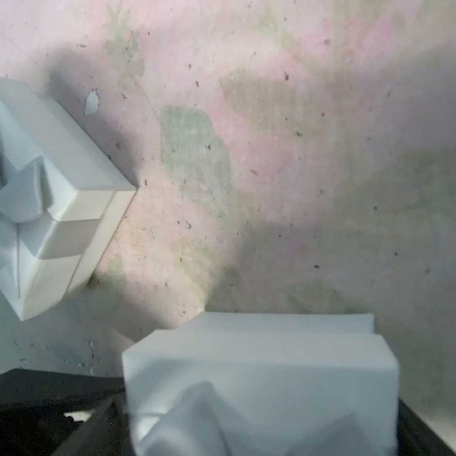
To line the hand up with the white bow-topped box near 39,196, how far left or right, and how far up or down?

7.7 cm left and 4.7 cm up

If the end effector travels 3 cm straight along where it's pointed, does it stop short of the white bow-topped box near 39,196?

Yes

